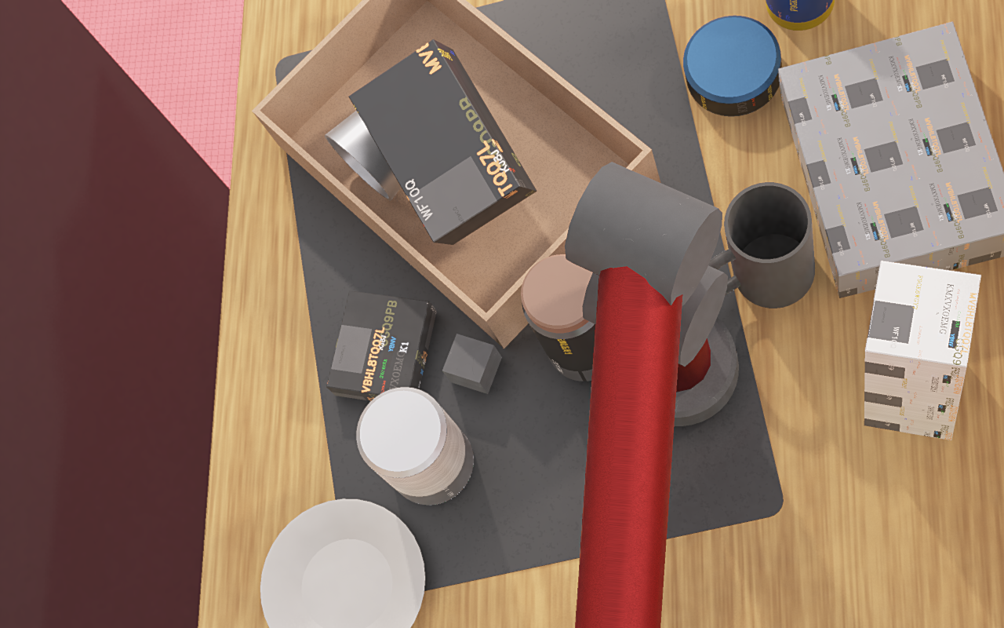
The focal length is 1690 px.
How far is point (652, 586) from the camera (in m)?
1.123
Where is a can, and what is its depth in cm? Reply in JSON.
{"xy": [415, 446], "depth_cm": 133.4}
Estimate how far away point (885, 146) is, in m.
1.395
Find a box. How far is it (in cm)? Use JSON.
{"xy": [441, 143], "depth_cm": 140.1}
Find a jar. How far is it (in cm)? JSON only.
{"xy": [560, 315], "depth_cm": 130.9}
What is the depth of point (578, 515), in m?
1.403
